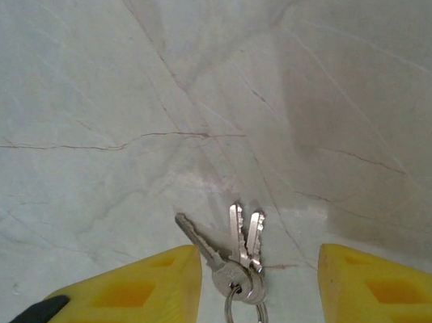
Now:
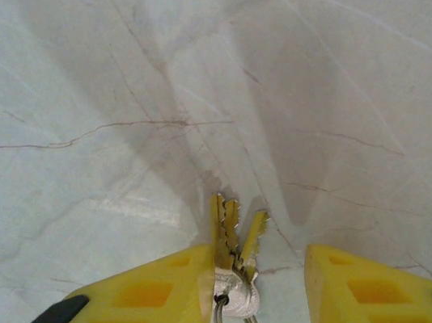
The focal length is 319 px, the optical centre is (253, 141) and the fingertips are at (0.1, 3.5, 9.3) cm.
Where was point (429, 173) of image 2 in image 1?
[431, 192]
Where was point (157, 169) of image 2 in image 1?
[186, 172]
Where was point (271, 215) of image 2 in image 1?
[280, 218]
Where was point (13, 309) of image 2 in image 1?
[89, 269]
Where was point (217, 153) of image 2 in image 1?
[233, 161]
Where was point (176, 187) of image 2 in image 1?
[202, 188]
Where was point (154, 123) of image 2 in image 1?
[182, 134]
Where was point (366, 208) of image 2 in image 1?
[367, 220]
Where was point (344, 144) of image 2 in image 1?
[345, 160]
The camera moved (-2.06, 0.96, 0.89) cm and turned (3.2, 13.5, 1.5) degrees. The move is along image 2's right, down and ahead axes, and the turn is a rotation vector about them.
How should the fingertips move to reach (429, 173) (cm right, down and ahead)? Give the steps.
In image 1: (431, 192)
Lens distortion: small
Corrected for the turn = (431, 192) rotated by (-3.2, -13.5, -1.5) degrees = (345, 201)
Parallax in x = 345 - 429 = -84 px
Pixels from centre = 345 - 253 = 92 px
Depth = (focal length × move right - pixels from centre × move ahead) / parallax = (319 × (-2.06) - 92 × 0.89) / (-84) = (-657.14 - 81.88) / (-84) = -739.02 / (-84) = 8.8 cm
Right of the camera = (x - centre x) × depth / focal length = (429 - 253) × 8.8 / 319 = 4.9 cm
Down from the camera = (y - centre y) × depth / focal length = (173 - 141) × 8.8 / 319 = 0.9 cm
Offset = (right, down, depth) - fingertips = (4.9, 0.9, 8.8) - (0.1, 3.5, 9.3) = (4.8, -2.6, -0.5) cm
Between the fingers? no
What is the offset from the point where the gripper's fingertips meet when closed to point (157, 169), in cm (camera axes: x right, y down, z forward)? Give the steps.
In image 1: (186, 172)
Lens distortion: small
Corrected for the turn = (186, 172) rotated by (-3.2, -13.5, -1.5) degrees = (102, 196)
Parallax in x = 102 - 157 = -55 px
Pixels from centre = 102 - 253 = -151 px
Depth = (focal length × move right - pixels from centre × move ahead) / parallax = (319 × (-2.06) - (-151) × 0.89) / (-55) = (-657.14 - (-134.39)) / (-55) = -522.75 / (-55) = 9.5 cm
Right of the camera = (x - centre x) × depth / focal length = (157 - 253) × 9.5 / 319 = -2.9 cm
Down from the camera = (y - centre y) × depth / focal length = (169 - 141) × 9.5 / 319 = 0.8 cm
Offset = (right, down, depth) - fingertips = (-2.9, 0.8, 9.5) - (0.1, 3.5, 9.3) = (-3.0, -2.7, 0.2) cm
Between the fingers? no
